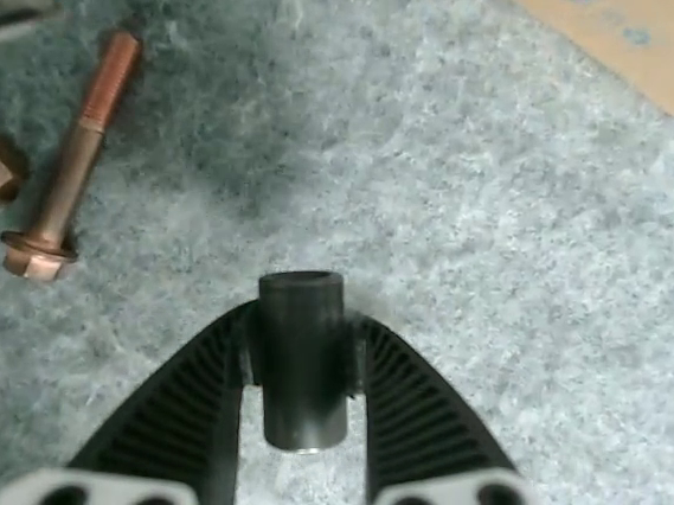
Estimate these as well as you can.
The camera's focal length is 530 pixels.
Of left or right, which half of the picture lacks the copper shaft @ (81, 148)? Right
To grab the copper shaft, should the gripper move toward the right or left side of the image? Left
